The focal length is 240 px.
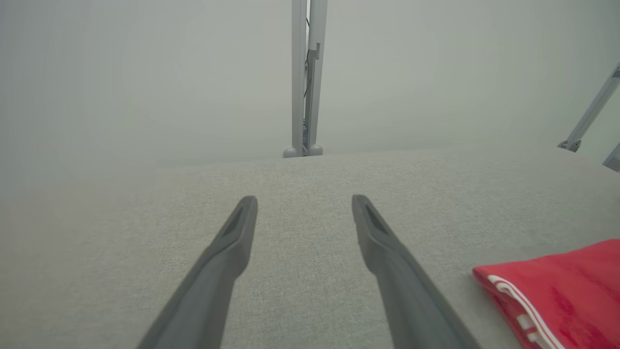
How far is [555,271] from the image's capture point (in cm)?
19.8

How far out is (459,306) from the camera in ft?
0.625

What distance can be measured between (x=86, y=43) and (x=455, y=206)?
2.415ft

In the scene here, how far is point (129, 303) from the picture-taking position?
186 mm

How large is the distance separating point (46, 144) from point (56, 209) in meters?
0.462

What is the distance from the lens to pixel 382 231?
0.083 m

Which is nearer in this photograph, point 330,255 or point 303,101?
point 330,255

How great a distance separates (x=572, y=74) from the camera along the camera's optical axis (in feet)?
2.284

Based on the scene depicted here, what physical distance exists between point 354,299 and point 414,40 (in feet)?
2.075

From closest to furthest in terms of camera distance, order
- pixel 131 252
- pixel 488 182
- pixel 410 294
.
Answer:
pixel 410 294, pixel 131 252, pixel 488 182

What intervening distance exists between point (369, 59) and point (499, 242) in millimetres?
512

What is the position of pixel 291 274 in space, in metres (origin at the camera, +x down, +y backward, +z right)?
(0.081, -0.211, -0.017)

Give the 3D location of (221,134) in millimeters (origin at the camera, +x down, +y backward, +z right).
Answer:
(-131, -634, -239)

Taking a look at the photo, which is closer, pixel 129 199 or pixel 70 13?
pixel 129 199

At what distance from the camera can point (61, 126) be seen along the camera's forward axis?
0.545 metres

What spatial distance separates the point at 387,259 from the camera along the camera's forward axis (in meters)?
0.073

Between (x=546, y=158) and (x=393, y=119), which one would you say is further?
(x=393, y=119)

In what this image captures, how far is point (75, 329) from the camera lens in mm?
168

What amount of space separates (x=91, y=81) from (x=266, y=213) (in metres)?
0.555

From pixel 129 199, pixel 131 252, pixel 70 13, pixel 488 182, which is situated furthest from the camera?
pixel 70 13

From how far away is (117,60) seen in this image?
1.608ft

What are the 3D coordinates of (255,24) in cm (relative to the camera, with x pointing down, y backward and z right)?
(-34.2, -50.1, -11.7)

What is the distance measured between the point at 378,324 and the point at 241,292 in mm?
112
